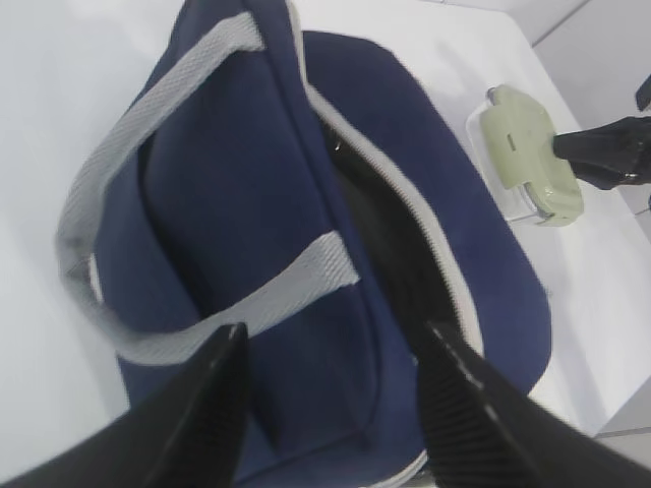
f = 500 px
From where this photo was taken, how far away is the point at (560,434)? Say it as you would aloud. Seven centimetres
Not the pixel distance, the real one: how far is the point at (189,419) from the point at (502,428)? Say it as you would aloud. Five centimetres
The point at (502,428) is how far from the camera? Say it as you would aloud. Seven centimetres
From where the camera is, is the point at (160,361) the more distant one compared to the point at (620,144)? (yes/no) No
